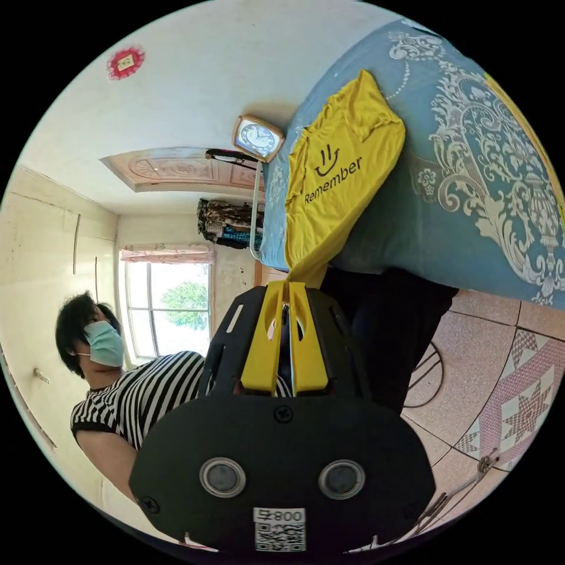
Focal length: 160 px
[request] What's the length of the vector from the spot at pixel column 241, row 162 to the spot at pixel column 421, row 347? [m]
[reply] 2.08
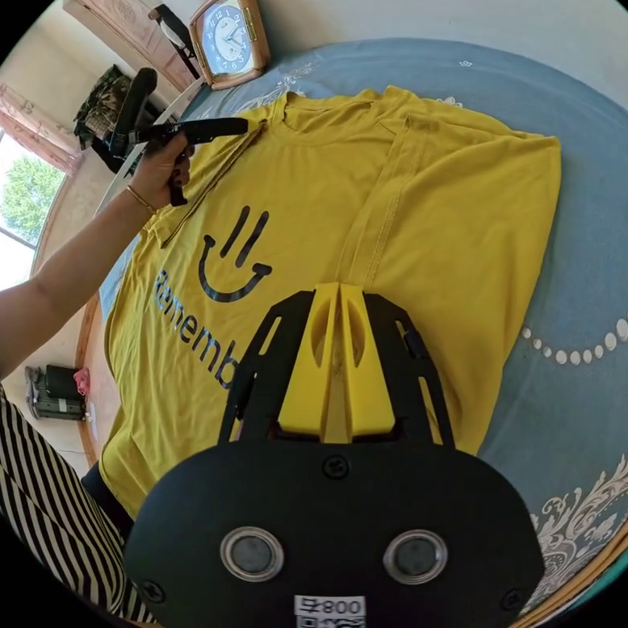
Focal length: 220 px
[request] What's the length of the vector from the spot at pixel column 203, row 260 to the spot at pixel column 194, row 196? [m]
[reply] 0.18
